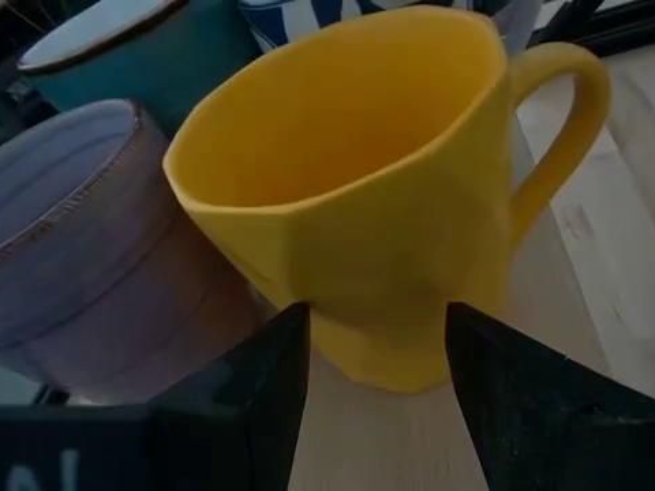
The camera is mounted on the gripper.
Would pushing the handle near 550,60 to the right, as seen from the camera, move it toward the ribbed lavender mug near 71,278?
no

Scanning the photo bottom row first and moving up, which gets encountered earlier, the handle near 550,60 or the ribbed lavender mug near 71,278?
the ribbed lavender mug

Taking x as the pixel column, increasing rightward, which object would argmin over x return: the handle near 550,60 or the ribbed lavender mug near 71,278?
the ribbed lavender mug

